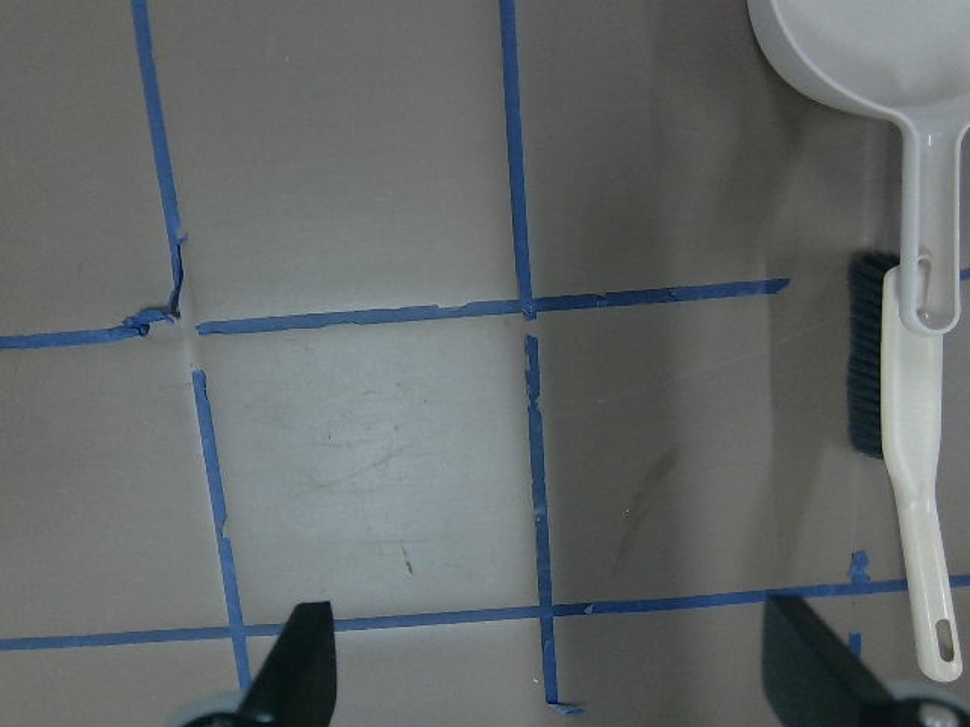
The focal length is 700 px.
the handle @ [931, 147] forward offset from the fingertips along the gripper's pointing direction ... 0.27 m
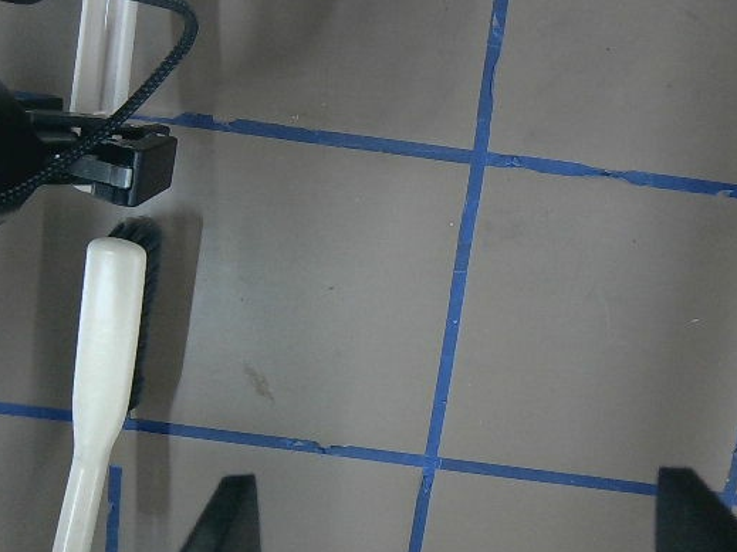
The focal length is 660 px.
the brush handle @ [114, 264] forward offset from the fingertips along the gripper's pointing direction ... 0.27 m
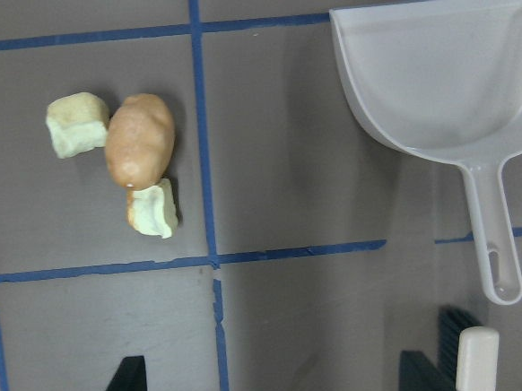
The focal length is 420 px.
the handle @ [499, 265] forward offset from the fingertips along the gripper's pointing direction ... 0.21 m
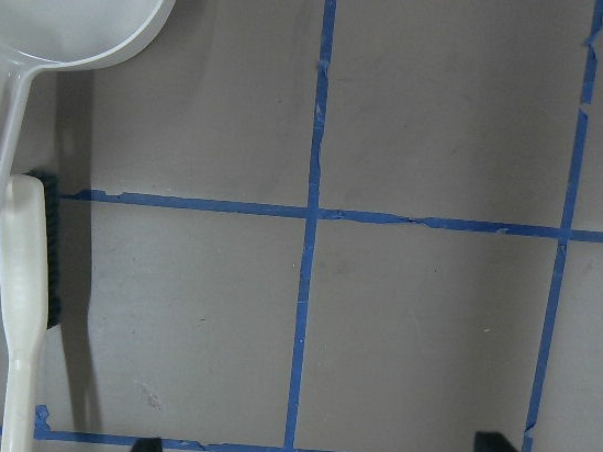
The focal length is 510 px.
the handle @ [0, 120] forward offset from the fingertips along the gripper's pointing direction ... 0.25 m
